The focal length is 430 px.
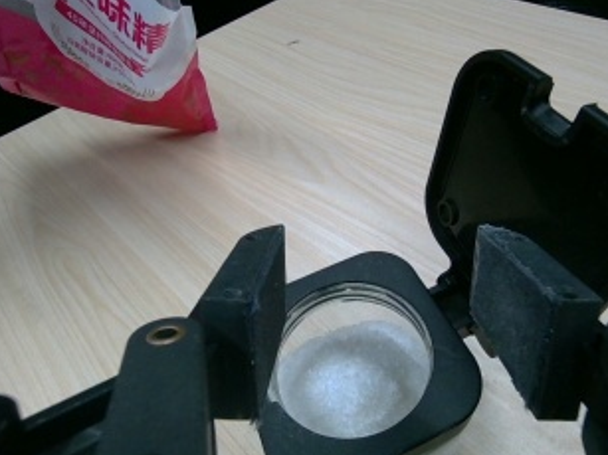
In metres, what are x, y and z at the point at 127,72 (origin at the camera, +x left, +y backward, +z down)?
(0.120, -0.308, -0.107)

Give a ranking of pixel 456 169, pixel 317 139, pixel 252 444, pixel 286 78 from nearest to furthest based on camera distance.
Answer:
pixel 456 169 < pixel 252 444 < pixel 317 139 < pixel 286 78

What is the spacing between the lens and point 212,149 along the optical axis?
37.5cm

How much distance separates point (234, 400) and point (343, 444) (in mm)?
66

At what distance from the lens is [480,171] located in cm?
13.2

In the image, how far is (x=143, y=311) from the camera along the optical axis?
0.276 meters

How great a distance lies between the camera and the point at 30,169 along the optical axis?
0.397 meters

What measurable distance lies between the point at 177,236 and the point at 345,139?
6.01 inches

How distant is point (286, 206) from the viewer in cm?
31.6

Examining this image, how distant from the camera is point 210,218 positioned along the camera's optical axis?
32.0 cm

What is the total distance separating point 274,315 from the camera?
8.8cm

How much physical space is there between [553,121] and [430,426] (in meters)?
0.093

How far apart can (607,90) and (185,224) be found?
0.366 meters

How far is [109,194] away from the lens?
357 mm

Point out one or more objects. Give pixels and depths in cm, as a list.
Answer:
- lid [549,182]: 10.5 cm
- bag [94,52]: 29.9 cm
- jar [361,364]: 16.6 cm

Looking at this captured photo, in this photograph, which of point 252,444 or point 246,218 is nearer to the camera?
point 252,444

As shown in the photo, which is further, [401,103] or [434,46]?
[434,46]

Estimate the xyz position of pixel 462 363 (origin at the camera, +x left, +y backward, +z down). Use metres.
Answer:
(-0.052, -0.137, 0.045)
